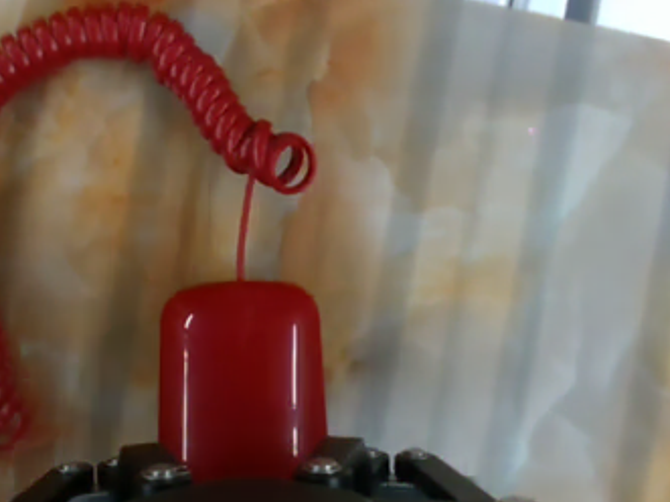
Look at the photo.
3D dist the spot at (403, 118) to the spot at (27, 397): 5.6 inches
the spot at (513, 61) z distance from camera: 11.1 inches
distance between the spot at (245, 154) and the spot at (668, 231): 5.2 inches
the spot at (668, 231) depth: 11.4 inches
